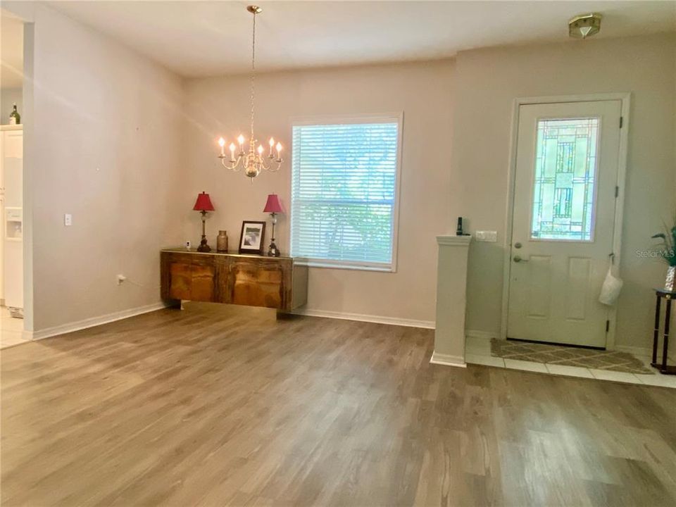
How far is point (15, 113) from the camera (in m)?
5.031
